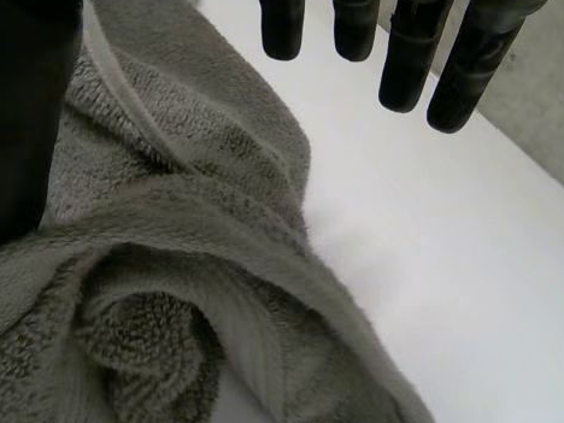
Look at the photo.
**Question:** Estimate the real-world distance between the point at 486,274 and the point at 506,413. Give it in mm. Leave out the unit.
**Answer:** 126

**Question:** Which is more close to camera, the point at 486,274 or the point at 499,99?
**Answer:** point at 486,274

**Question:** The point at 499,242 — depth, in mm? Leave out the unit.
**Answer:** 452

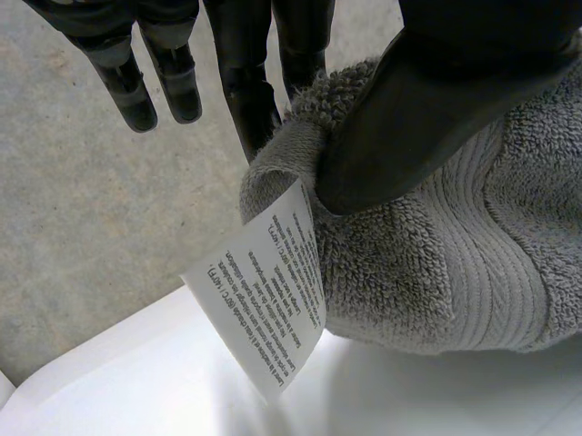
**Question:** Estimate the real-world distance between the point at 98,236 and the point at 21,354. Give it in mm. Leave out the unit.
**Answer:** 229

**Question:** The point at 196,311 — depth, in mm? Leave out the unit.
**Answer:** 522

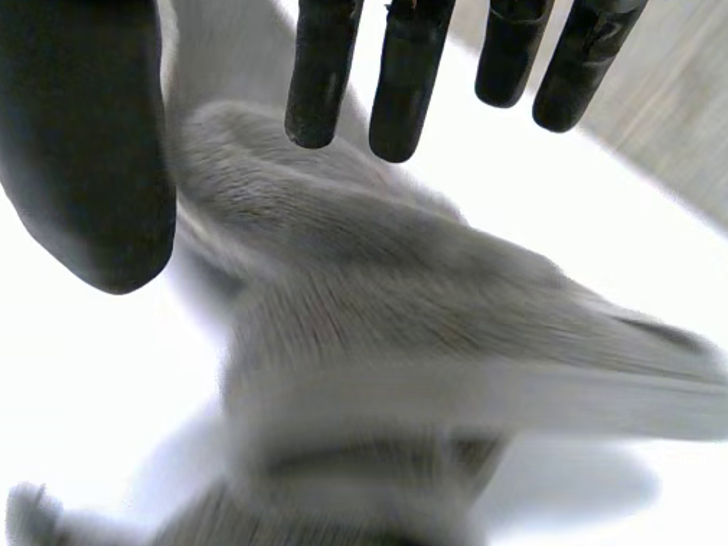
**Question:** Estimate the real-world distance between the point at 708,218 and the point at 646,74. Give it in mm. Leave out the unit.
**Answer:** 170

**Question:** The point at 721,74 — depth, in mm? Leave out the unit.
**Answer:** 579

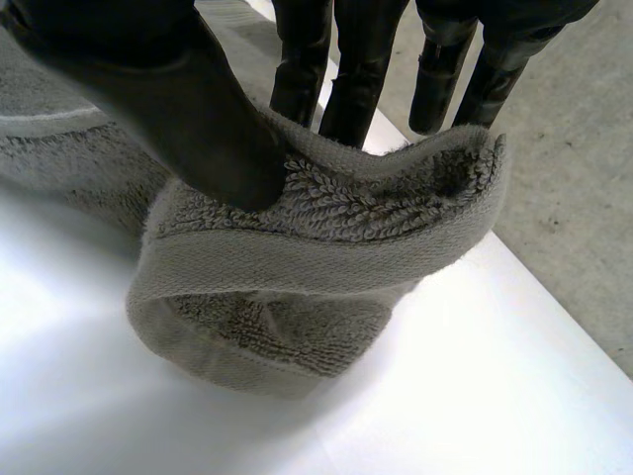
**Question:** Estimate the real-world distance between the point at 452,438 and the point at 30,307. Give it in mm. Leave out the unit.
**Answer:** 267

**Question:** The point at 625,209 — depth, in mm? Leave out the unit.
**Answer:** 534

